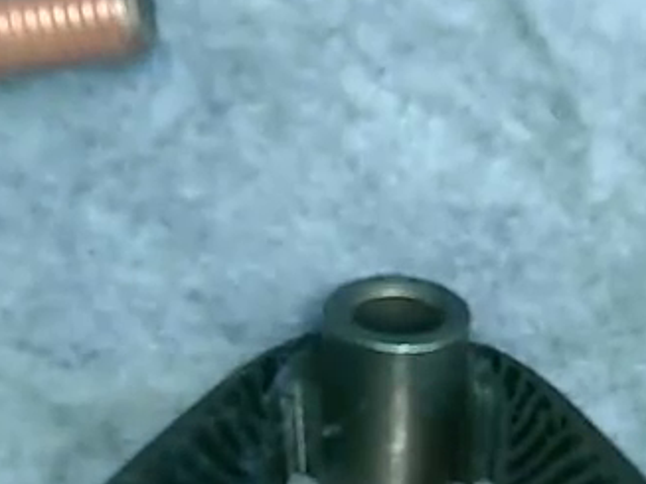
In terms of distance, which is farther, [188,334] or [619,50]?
[188,334]

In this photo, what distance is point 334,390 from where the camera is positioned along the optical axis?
10.7 centimetres

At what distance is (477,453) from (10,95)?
70mm

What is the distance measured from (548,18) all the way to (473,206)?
0.080 feet

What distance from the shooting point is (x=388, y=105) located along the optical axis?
103 millimetres

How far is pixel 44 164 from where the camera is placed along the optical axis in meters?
0.112

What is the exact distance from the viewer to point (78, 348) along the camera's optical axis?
0.407 ft

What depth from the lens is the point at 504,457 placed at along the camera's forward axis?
0.101 metres

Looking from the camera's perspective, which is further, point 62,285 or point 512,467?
point 62,285

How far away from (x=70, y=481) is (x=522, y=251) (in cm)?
7.3

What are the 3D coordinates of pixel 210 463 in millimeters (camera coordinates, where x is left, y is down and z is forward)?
(12, 24, 101)

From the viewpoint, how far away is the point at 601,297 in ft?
0.360

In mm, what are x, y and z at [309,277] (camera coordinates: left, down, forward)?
(2, 4, 114)

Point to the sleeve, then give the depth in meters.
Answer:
(394, 421), 0.104 meters

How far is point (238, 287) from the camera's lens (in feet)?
0.382

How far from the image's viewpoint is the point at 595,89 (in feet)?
0.321
